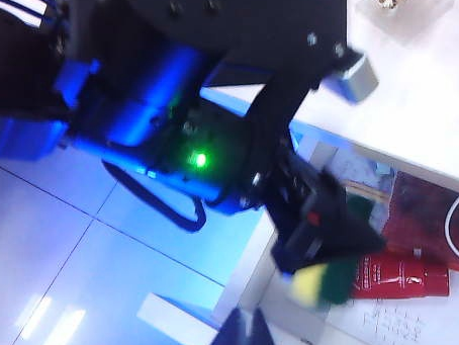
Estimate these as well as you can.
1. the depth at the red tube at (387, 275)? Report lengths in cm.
Relative to the camera, the red tube at (387, 275) sits at a depth of 44.6cm.
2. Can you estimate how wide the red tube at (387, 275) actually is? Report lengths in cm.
For the red tube at (387, 275), the width is 3.7cm.
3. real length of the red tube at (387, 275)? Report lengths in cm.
The longest visible dimension of the red tube at (387, 275) is 8.4cm.
